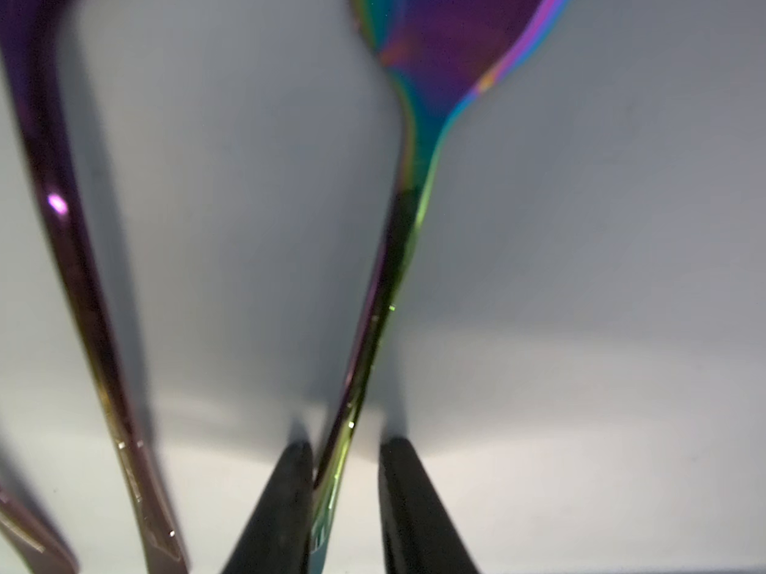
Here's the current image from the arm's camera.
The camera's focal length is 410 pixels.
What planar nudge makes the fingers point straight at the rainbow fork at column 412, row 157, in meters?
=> 0.005 m to the right; 0.073 m up
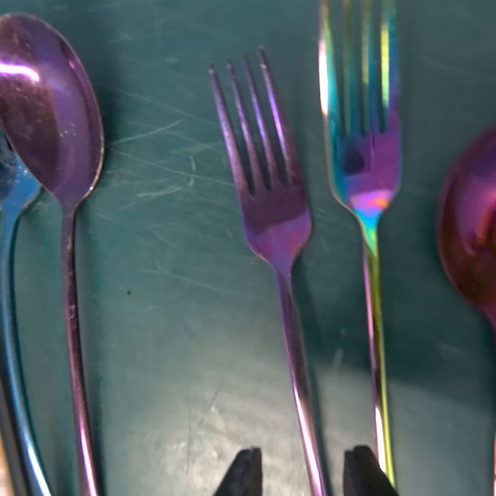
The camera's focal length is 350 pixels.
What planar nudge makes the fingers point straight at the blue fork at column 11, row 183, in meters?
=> 0.114 m to the left; 0.061 m up
